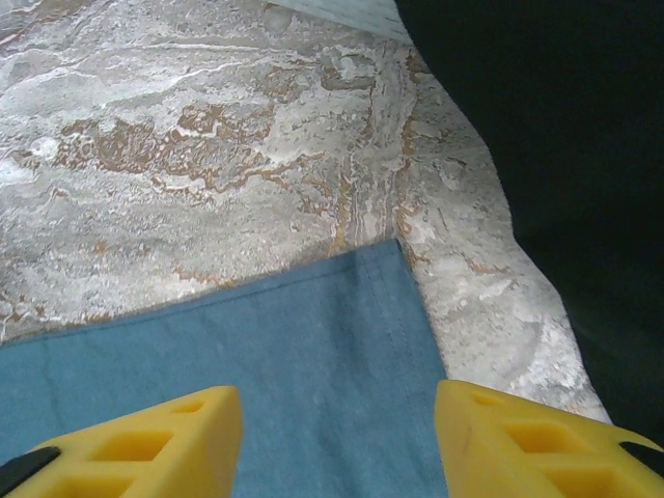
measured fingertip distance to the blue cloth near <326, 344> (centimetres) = 8.8
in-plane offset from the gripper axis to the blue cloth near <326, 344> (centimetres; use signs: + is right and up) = [-0.4, -4.4]
